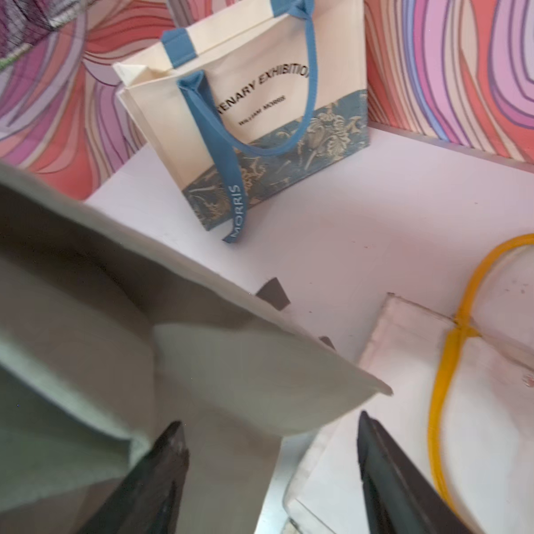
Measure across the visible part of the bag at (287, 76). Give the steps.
Real size ≈ 34.0 cm
Edge pixels: (162, 160), (363, 27)
Size in the image = √((363 − 162)² + (160 − 27)²) = 241 px
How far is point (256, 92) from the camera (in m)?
0.437
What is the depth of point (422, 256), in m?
0.437
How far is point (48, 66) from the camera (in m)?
0.594
